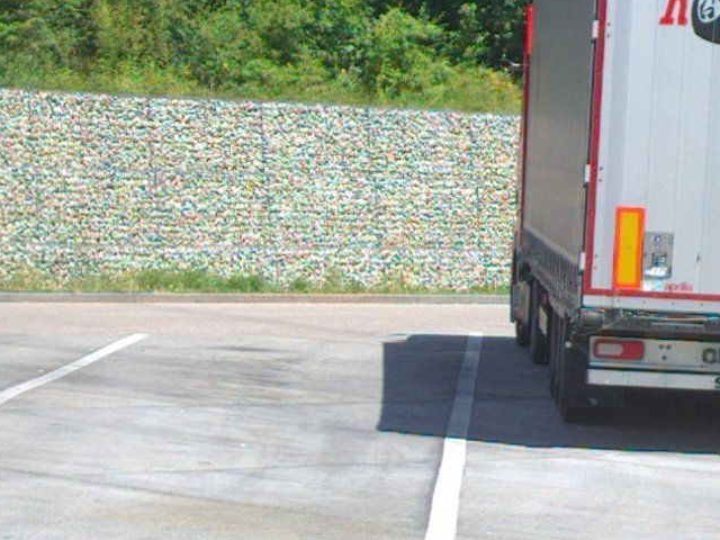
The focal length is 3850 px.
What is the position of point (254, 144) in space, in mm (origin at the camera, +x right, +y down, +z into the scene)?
(-1434, -1700, 52767)

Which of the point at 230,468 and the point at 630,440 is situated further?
the point at 630,440

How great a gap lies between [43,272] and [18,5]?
4427 millimetres

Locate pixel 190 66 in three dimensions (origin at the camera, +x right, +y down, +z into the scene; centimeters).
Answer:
(-236, -281, 5394)

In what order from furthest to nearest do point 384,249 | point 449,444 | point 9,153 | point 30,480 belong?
1. point 384,249
2. point 9,153
3. point 449,444
4. point 30,480

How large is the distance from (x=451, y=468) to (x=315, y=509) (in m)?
2.98

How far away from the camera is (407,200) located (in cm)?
5456

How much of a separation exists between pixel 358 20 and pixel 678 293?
3140 centimetres

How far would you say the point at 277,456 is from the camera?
81.4ft

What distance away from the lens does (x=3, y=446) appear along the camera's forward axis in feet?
81.2

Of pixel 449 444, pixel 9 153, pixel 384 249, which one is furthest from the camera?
pixel 384 249

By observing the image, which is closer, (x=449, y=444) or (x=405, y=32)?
(x=449, y=444)

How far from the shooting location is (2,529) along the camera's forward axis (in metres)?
19.8

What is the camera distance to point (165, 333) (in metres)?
40.2

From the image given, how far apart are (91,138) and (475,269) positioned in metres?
6.88

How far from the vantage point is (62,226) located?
1986 inches

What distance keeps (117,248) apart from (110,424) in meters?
23.8

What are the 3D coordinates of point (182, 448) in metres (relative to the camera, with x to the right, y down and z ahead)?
(-1.16, 1.16, 25.33)

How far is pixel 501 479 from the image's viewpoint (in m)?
23.8

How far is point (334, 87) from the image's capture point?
56509 millimetres

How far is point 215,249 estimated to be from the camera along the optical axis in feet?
171

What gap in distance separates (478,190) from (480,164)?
1.44 feet

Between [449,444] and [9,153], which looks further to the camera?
[9,153]
